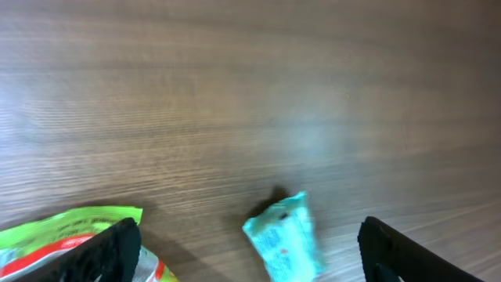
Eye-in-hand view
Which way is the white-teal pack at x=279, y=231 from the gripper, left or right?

right

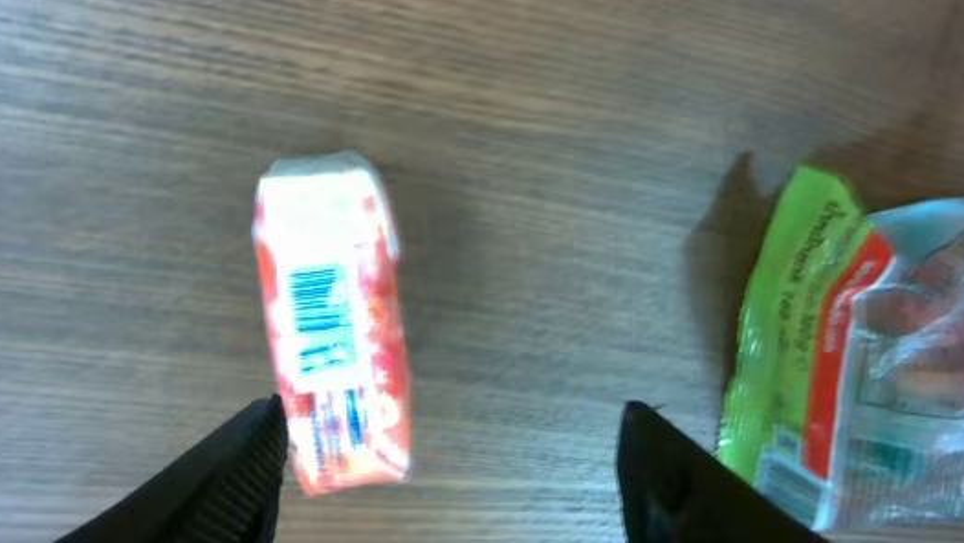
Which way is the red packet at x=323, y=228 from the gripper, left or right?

left

